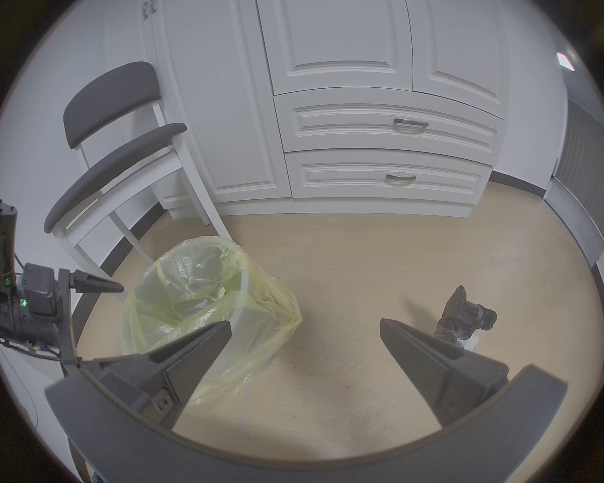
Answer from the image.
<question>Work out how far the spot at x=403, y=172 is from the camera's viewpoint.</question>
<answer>around 47.9 centimeters</answer>
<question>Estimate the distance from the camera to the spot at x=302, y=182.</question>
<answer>around 57.7 centimeters</answer>
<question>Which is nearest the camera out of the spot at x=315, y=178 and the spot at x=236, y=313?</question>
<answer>the spot at x=236, y=313</answer>
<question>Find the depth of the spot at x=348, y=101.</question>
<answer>around 36.0 centimeters</answer>
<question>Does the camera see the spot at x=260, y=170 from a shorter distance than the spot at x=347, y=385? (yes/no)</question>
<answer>no</answer>
